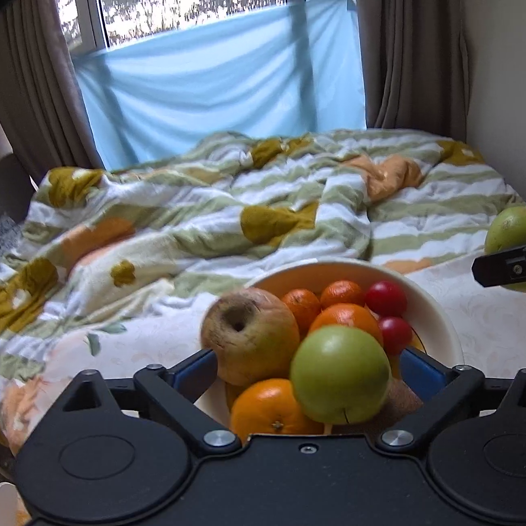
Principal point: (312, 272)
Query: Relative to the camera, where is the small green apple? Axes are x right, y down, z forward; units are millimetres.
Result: (15, 44, 139)
